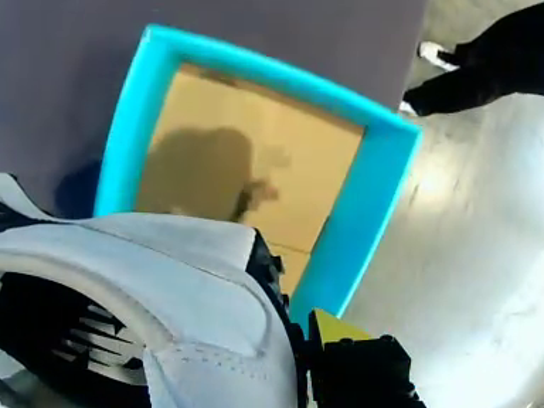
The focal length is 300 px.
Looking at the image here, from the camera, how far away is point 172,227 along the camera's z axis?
117 mm

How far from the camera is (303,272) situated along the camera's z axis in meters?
0.464

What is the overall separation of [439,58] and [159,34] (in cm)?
133.8

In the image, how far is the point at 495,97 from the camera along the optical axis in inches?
28.93

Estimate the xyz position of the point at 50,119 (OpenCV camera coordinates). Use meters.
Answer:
(-0.336, -0.125, 0.346)

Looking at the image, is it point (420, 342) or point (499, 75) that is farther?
point (420, 342)

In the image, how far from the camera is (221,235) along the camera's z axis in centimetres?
12.0

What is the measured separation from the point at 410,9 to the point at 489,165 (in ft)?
4.821

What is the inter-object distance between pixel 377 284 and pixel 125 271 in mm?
1606

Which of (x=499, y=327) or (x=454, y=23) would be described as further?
(x=499, y=327)

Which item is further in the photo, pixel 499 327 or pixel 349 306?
pixel 499 327

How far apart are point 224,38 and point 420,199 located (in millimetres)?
1329

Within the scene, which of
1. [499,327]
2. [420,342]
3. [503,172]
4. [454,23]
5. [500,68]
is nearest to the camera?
[500,68]

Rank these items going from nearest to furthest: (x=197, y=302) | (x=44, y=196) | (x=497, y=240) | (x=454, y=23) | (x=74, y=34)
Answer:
1. (x=197, y=302)
2. (x=74, y=34)
3. (x=44, y=196)
4. (x=454, y=23)
5. (x=497, y=240)

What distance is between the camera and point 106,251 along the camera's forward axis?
0.079 meters

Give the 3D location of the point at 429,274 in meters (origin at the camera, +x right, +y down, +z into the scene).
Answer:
(0.925, 0.417, 1.547)

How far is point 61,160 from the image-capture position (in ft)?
1.205

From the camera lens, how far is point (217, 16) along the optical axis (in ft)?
1.123

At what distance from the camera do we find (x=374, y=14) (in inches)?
14.37

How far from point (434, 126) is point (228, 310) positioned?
4.924 ft

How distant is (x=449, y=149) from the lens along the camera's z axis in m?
1.327

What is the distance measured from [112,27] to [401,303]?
1.809 meters

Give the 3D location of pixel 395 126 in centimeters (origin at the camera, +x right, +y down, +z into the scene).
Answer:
(13.5, -8.4, 29.8)
